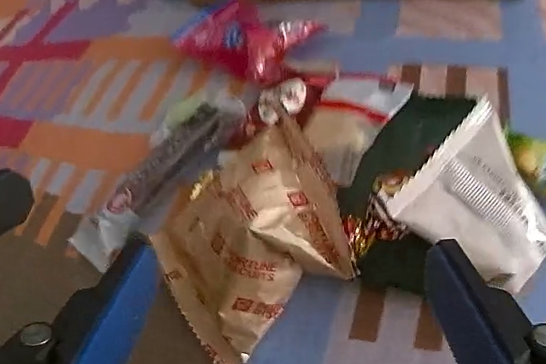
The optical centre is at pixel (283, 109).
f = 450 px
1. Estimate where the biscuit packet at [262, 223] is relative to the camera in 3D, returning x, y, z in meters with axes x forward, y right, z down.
0.135, -0.009, 0.031
